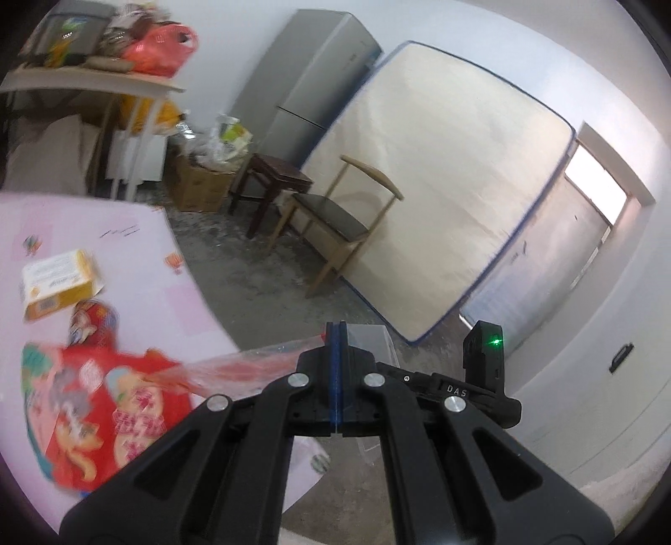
(1) Check: the dark stool @ (276,184) nearer than 10 ft to camera?
A. Yes
B. No
Solution: A
(2) nearer the camera? point (522,86) or the pink table @ (125,260)
A. the pink table @ (125,260)
B. point (522,86)
Solution: A
(3) Estimate the camera's range to the grey fridge @ (318,79).
A. 4.8 ft
B. 10.3 ft
C. 2.2 ft
Solution: A
